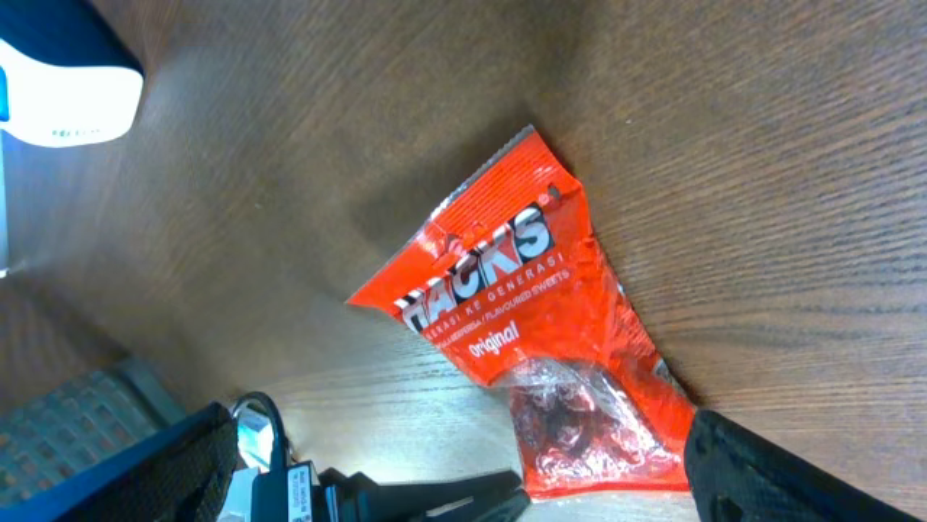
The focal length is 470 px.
camera to the packet distance pls
Answer in inches. No need to be exact. Format: JSON

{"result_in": 8}

Should the end effector go left or right so it's aligned with the packet? Format: JSON

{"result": "right"}

